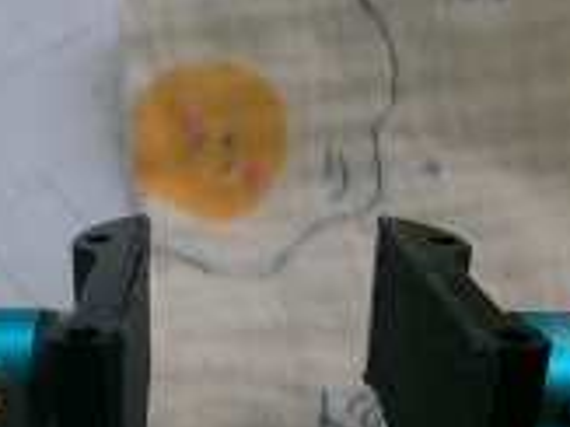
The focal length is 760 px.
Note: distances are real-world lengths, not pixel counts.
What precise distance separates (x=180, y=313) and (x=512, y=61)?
8.9 cm

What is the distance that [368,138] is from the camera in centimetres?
16.9

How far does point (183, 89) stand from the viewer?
16.4 cm

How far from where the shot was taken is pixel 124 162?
164 millimetres

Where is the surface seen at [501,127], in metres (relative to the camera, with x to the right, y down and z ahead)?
(0.046, -0.018, 0.172)

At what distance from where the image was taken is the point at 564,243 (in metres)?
0.166

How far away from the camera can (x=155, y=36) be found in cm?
16.3

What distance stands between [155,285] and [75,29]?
80 millimetres

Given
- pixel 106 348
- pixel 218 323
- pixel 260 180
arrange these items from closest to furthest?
pixel 106 348
pixel 218 323
pixel 260 180

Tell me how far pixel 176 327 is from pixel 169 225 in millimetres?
28

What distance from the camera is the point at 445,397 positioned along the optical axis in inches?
3.20

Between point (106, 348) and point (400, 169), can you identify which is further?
point (400, 169)

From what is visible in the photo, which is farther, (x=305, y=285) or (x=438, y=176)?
(x=438, y=176)

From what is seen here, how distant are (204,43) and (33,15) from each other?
5.3cm

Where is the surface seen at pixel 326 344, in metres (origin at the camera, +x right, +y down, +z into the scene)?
(0.007, 0.024, 0.137)

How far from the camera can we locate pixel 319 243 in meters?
0.156

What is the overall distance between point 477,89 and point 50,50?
0.326 feet

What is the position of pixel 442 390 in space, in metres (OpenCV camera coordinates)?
(0.016, 0.019, 0.082)

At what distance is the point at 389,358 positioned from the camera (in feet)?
0.322

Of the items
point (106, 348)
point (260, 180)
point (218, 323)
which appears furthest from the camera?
point (260, 180)

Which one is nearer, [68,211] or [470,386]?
[470,386]

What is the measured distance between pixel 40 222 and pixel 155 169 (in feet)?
0.088

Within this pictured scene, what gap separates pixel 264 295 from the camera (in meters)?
0.143
